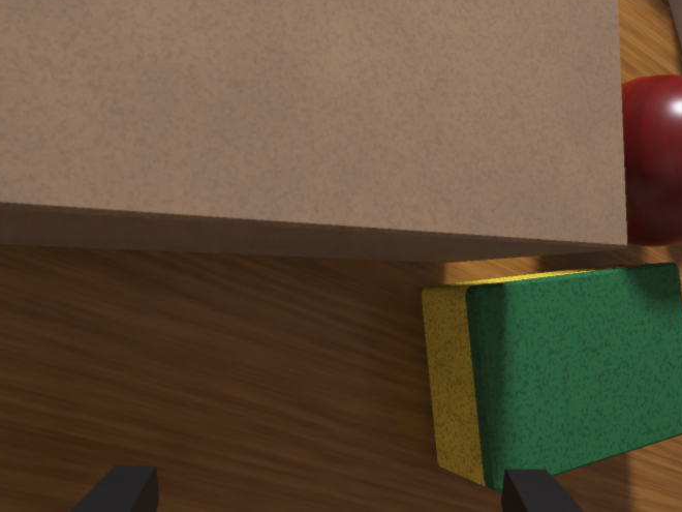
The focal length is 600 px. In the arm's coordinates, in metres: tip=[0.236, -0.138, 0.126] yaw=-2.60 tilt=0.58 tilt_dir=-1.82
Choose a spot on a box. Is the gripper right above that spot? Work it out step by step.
Box: pixel (301, 103)
Spot straight below the gripper: (235, 419)
Error right in the image ~ -0.010 m, ignoring height (the point only appears right of the landing spot because of the viewpoint)
Error up in the image ~ 0.064 m
Image right, in the arm's axes = (cos(yaw), sin(yaw)) = (cos(-2.60), sin(-2.60)) = (-0.857, -0.516)
Image up, in the arm's axes = (-sin(yaw), cos(yaw)) = (0.516, -0.857)
Move = error right * image right + error up * image up = -0.010 * (-0.857, -0.516) + 0.064 * (0.516, -0.857) = (0.042, -0.050) m
Goal = tip + move = (0.236, -0.138) + (0.042, -0.050) = (0.278, -0.188) m
Length of the move = sqrt(0.042**2 + (-0.050)**2) = 0.065 m
Lined up (within 0.02 m)? 0.065 >= 0.02, so no
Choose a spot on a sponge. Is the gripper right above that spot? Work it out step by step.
Sponge: pixel (557, 368)
Spot straight below the gripper: (235, 419)
Error right in the image ~ 0.086 m
Error up in the image ~ 0.013 m
Image right, in the arm's axes = (cos(yaw), sin(yaw)) = (cos(-2.60), sin(-2.60)) = (-0.857, -0.516)
Image up, in the arm's axes = (-sin(yaw), cos(yaw)) = (0.516, -0.857)
Move = error right * image right + error up * image up = 0.086 * (-0.857, -0.516) + 0.013 * (0.516, -0.857) = (-0.067, -0.056) m
Goal = tip + move = (0.236, -0.138) + (-0.067, -0.056) = (0.169, -0.194) m
Length of the move = sqrt((-0.067)**2 + (-0.056)**2) = 0.087 m
Lined up (within 0.02 m)? 0.087 >= 0.02, so no
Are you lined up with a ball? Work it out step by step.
Ball: pixel (671, 158)
Spot straight below the gripper: (235, 419)
Error right in the image ~ 0.113 m
Error up in the image ~ 0.074 m
Image right, in the arm's axes = (cos(yaw), sin(yaw)) = (cos(-2.60), sin(-2.60)) = (-0.857, -0.516)
Image up, in the arm's axes = (-sin(yaw), cos(yaw)) = (0.516, -0.857)
Move = error right * image right + error up * image up = 0.113 * (-0.857, -0.516) + 0.074 * (0.516, -0.857) = (-0.059, -0.122) m
Goal = tip + move = (0.236, -0.138) + (-0.059, -0.122) = (0.177, -0.260) m
Length of the move = sqrt((-0.059)**2 + (-0.122)**2) = 0.136 m
Lined up (within 0.02 m)? 0.136 >= 0.02, so no
